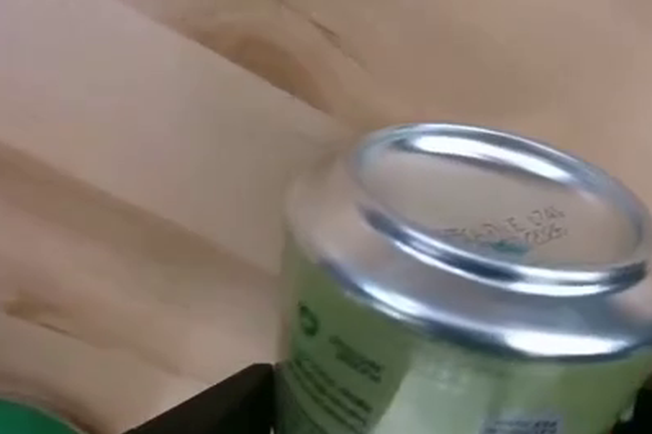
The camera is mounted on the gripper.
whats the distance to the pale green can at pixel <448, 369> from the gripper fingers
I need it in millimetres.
Something like 31 mm.
